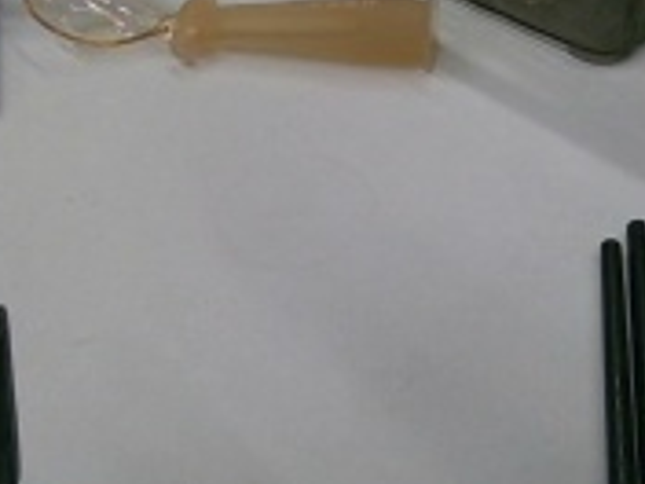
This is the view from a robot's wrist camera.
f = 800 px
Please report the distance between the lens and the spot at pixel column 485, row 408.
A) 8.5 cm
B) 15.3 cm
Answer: B) 15.3 cm
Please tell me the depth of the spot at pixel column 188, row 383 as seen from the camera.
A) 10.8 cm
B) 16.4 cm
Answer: B) 16.4 cm
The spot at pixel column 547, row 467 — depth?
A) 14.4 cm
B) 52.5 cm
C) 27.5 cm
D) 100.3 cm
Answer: A) 14.4 cm
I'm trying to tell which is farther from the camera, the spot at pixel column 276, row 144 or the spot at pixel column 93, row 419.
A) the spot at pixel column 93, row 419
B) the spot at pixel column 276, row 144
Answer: B) the spot at pixel column 276, row 144
